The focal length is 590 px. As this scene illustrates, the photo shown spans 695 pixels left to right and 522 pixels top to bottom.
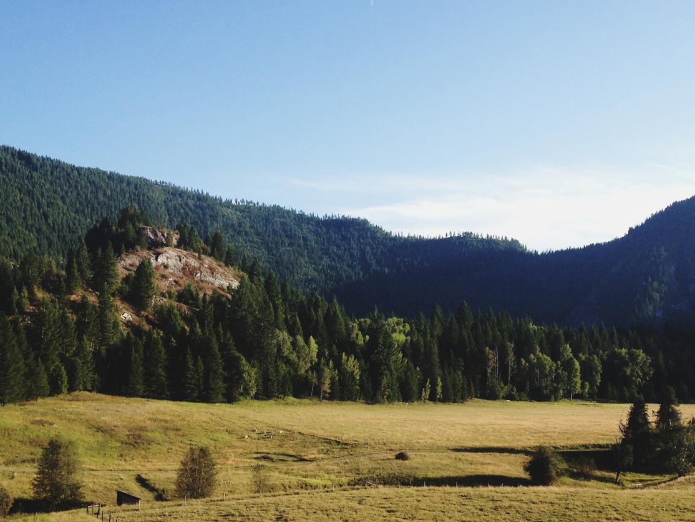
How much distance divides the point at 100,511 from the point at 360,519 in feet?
70.0

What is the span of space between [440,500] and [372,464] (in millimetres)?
18126

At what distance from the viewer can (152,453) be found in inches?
2719

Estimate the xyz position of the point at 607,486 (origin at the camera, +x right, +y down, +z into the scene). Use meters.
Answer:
(25.86, 22.60, 58.47)

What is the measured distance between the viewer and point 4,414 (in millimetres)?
73195

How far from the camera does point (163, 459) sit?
220ft

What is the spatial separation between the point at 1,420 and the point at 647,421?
249 feet

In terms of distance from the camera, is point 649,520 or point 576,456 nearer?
point 649,520

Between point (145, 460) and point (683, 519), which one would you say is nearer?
point (683, 519)

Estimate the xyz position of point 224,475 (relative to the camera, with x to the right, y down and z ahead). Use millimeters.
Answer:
(-12711, 22197, 59950)

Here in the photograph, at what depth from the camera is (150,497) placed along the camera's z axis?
52.9 meters

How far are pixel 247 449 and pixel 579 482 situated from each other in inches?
1523

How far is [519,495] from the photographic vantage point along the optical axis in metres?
47.5

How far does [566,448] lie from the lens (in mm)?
73374

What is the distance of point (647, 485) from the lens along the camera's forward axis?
58476 millimetres

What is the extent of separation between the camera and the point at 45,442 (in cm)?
6588

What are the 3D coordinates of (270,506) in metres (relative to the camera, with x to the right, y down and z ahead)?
(-6.03, 19.27, 45.41)

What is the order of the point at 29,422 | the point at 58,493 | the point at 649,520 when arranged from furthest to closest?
1. the point at 29,422
2. the point at 58,493
3. the point at 649,520

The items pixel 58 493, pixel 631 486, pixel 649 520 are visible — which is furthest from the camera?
pixel 631 486

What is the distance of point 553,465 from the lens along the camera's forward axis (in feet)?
192

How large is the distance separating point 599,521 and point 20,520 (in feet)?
136

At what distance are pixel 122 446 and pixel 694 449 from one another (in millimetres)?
65577
